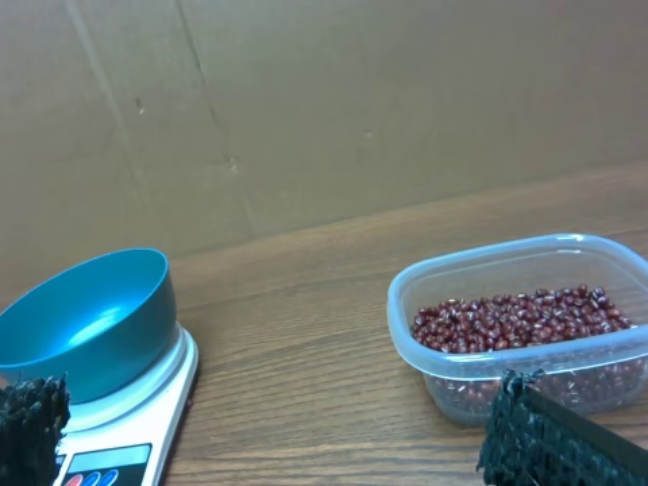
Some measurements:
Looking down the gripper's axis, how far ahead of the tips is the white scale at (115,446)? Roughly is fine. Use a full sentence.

The along-axis distance from the fingertips to the white scale at (115,446) works out to 16cm.

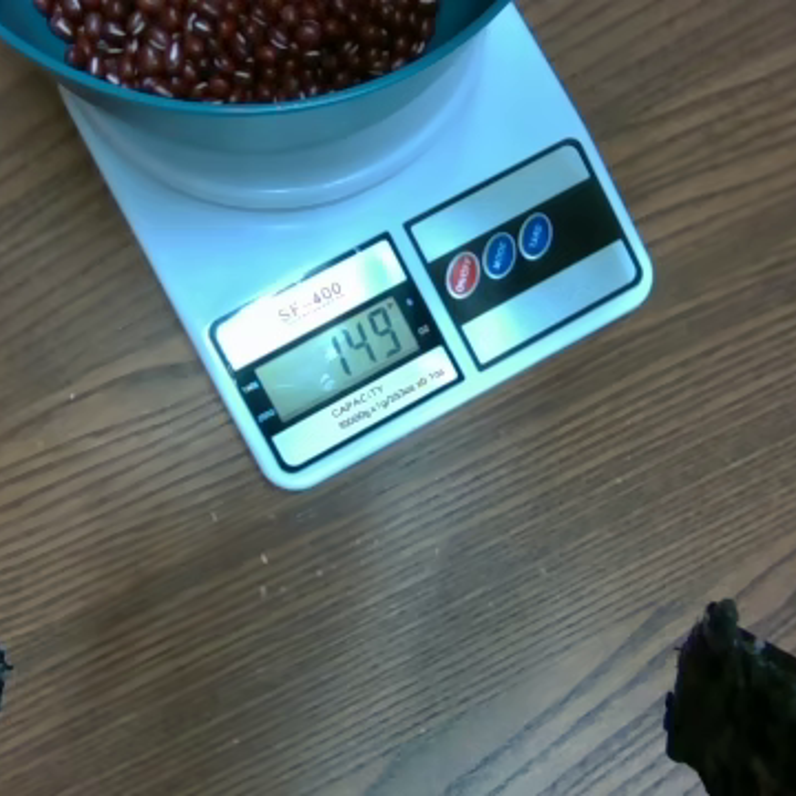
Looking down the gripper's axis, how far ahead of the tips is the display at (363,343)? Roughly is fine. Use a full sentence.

The along-axis distance from the fingertips to the display at (363,343) works out to 15cm.

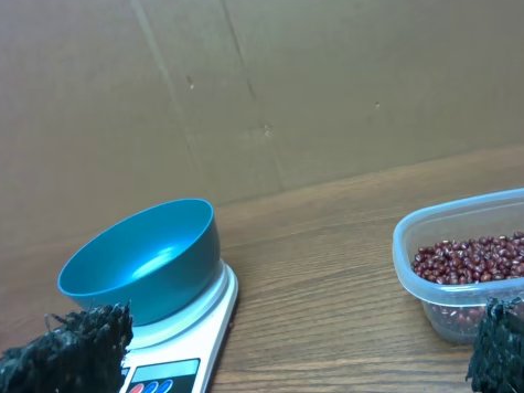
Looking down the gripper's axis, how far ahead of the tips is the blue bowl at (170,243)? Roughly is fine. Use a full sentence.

The along-axis distance from the fingertips to the blue bowl at (170,243) works out to 32cm.

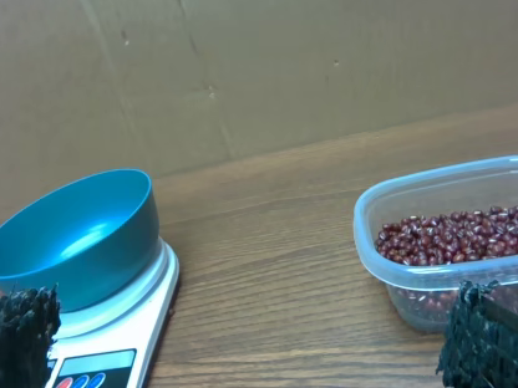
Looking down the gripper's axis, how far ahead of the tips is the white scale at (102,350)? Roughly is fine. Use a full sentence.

The along-axis distance from the fingertips to the white scale at (102,350) works out to 16cm.

